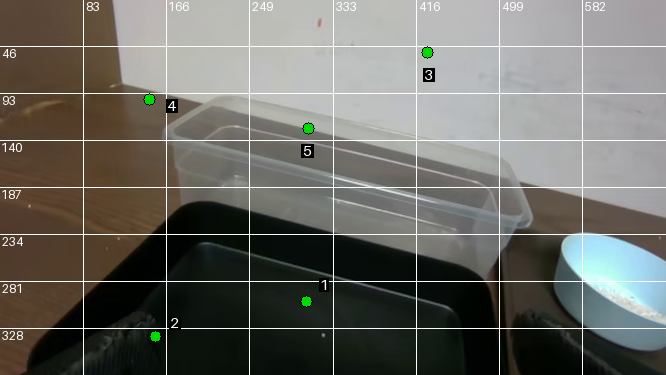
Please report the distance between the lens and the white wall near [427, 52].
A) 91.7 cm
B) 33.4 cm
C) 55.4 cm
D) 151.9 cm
C
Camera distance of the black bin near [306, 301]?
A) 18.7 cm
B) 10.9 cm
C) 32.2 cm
C
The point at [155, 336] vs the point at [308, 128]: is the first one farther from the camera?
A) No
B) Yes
A
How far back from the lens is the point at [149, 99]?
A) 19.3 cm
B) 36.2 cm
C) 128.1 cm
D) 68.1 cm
D
